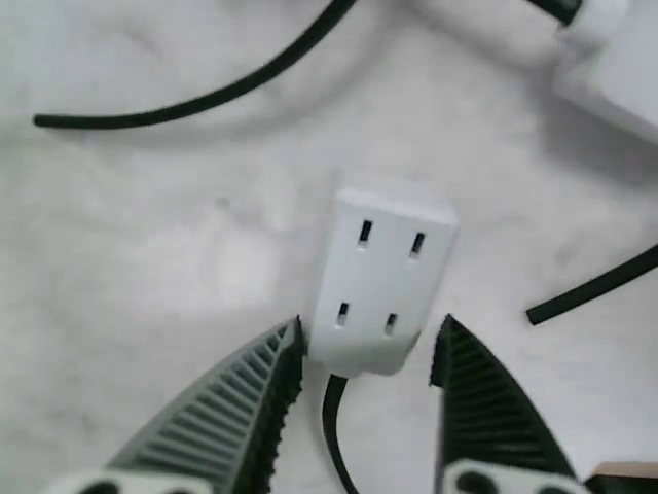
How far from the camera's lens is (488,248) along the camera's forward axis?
0.430ft

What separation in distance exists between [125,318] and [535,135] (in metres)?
0.127

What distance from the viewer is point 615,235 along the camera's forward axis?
12.9cm

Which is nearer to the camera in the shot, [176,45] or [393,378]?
[176,45]

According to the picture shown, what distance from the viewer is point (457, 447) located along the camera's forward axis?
0.283 feet

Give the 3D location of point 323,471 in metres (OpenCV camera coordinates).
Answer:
(-0.003, 0.080, 0.165)

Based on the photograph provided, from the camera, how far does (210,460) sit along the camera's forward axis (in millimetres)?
82

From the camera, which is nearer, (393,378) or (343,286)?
(343,286)

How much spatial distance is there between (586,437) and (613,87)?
11.9 cm

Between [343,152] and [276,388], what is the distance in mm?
61

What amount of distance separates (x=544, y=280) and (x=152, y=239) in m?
0.113

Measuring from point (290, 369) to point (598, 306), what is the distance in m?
0.093

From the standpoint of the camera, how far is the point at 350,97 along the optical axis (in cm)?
11.6

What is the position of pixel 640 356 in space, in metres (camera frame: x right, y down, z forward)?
(0.096, 0.034, 0.145)

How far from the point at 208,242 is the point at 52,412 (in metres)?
0.085

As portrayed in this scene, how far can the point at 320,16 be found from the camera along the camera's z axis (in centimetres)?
9.9

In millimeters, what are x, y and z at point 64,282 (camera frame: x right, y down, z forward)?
(-78, 10, 137)

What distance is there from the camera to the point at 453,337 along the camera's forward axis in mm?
112

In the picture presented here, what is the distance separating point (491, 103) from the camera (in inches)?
4.57

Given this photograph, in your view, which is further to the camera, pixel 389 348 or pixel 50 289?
pixel 50 289

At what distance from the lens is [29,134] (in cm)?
12.1
